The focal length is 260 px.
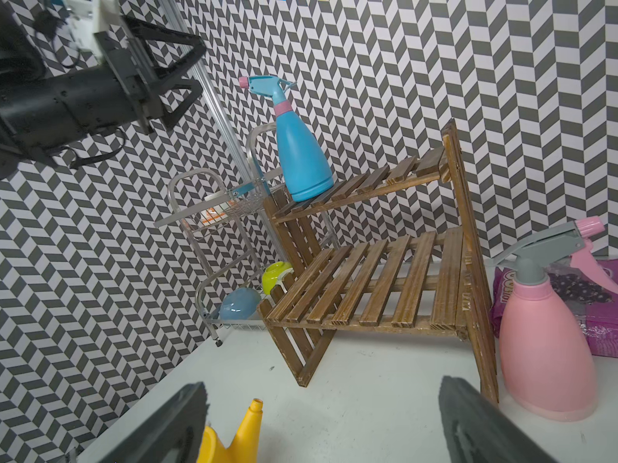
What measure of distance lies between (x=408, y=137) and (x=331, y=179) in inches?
8.41

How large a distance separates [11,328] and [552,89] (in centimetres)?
105.2

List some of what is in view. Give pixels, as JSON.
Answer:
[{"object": "silver wire dish rack", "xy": [175, 217]}]

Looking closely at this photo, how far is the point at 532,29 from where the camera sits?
1.285 feet

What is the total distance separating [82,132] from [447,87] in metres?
0.55

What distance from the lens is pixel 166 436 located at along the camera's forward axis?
0.07 m

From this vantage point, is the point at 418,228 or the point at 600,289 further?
the point at 418,228

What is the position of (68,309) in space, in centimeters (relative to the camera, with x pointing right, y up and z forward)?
(-54.4, -16.6, 56.7)

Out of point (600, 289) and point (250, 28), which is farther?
point (250, 28)

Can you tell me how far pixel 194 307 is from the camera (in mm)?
760

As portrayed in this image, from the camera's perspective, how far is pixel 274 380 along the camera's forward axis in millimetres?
476

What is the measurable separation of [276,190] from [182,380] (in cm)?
47.8

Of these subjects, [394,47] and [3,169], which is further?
[394,47]

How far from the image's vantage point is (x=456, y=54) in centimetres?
45.2

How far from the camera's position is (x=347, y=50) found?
0.55 metres

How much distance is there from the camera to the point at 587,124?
400mm

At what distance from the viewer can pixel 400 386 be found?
37.2 centimetres

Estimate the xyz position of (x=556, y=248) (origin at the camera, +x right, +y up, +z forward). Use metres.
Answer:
(0.221, -0.015, 0.236)
